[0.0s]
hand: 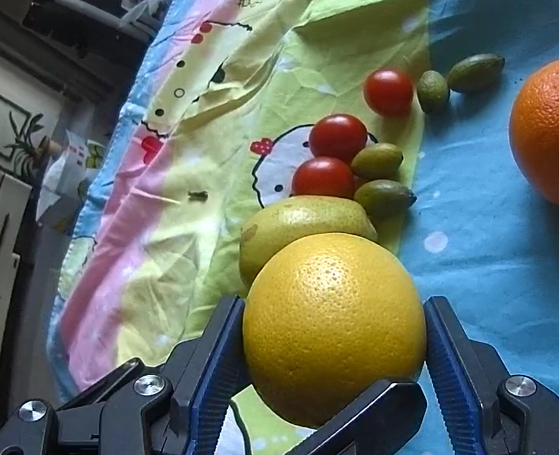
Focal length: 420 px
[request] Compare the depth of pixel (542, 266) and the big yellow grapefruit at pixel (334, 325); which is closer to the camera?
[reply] the big yellow grapefruit at pixel (334, 325)
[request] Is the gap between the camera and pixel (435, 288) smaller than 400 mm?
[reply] yes
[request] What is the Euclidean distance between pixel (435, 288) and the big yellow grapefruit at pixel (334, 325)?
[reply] 99 mm
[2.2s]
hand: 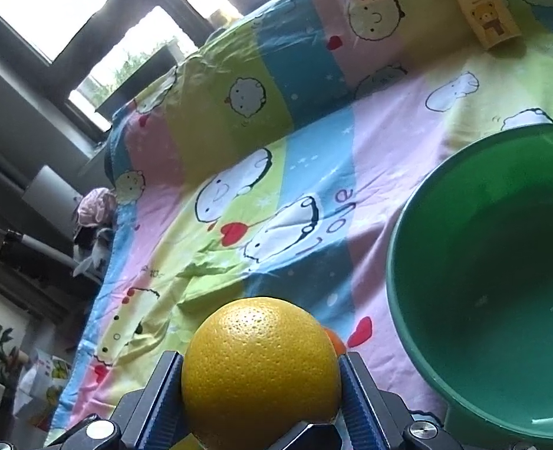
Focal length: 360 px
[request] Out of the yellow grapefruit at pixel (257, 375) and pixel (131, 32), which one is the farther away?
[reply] pixel (131, 32)
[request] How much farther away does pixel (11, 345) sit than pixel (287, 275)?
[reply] 1580 mm
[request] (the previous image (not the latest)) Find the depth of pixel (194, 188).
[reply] 337 mm
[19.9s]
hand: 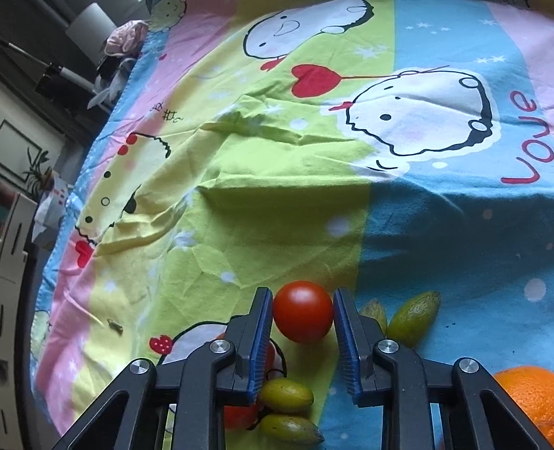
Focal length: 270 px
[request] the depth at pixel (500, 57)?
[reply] 130 mm
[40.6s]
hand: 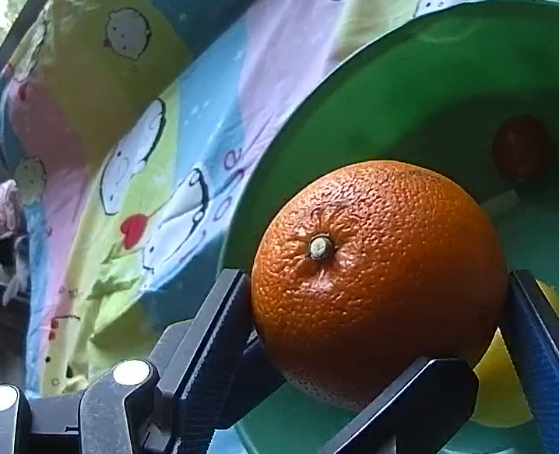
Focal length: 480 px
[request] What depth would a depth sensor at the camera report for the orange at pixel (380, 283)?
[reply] 91 mm
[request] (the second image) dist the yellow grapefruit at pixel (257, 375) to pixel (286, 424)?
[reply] 16 mm
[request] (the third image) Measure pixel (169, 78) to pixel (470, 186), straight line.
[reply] 383 mm
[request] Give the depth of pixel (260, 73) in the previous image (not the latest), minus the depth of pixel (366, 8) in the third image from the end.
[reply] -245 mm
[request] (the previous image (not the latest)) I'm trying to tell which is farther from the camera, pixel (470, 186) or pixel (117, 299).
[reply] pixel (117, 299)
